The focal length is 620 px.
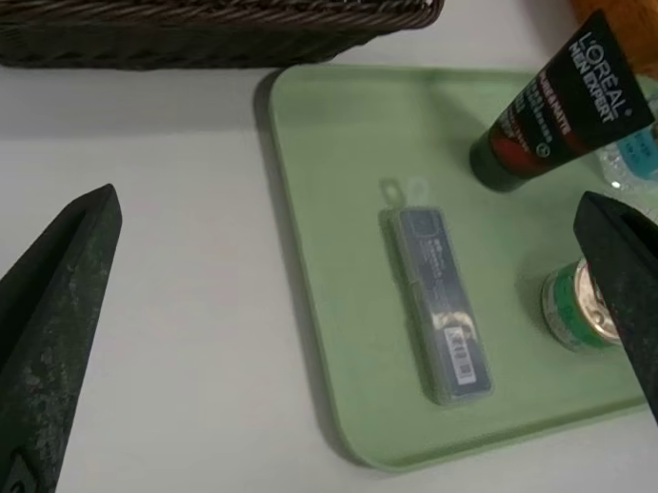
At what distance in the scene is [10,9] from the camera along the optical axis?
26.4 centimetres

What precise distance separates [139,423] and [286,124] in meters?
0.209

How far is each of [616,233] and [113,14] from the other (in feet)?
0.834

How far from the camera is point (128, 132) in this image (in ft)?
1.208

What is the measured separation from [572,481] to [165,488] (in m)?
0.252

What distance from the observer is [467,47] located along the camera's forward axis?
1.659 feet

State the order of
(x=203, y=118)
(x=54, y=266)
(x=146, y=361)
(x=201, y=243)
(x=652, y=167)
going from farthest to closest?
(x=652, y=167) > (x=203, y=118) > (x=201, y=243) > (x=146, y=361) > (x=54, y=266)

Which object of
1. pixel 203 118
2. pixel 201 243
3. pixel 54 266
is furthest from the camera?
pixel 203 118

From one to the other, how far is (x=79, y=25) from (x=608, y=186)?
41.3 cm

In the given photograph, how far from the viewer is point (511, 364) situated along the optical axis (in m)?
0.407

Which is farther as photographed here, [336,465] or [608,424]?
[608,424]

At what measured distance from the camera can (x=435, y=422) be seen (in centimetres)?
37.2

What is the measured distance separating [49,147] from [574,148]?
318mm

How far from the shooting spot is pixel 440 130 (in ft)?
1.502

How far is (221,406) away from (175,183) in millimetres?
135

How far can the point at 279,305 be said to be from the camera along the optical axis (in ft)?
1.198

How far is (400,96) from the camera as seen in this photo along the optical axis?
456 mm

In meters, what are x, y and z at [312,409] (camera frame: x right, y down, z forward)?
(-0.010, 0.092, 0.350)

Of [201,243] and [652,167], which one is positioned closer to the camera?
[201,243]

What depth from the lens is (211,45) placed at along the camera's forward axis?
14.28 inches

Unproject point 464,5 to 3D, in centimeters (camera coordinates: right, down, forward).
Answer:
(11.5, -20.7, 52.4)

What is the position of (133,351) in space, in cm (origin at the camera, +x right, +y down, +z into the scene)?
(-10.5, 5.6, 32.5)

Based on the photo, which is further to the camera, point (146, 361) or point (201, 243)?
point (201, 243)
